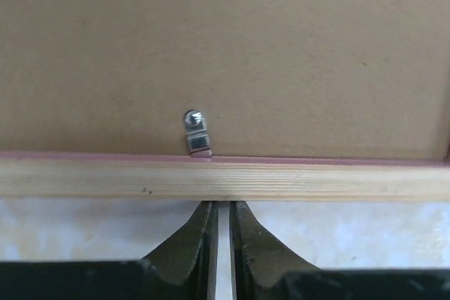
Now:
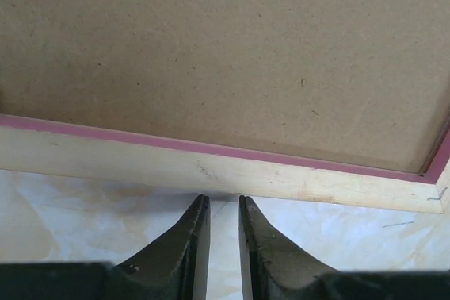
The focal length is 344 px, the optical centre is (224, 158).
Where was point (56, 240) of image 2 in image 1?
out of view
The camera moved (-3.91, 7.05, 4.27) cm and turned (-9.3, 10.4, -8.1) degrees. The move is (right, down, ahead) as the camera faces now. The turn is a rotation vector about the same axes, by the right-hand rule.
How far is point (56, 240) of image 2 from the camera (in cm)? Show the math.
Match in image 1: out of view, so can't triangulate
Estimated depth ≈ 14.4 cm
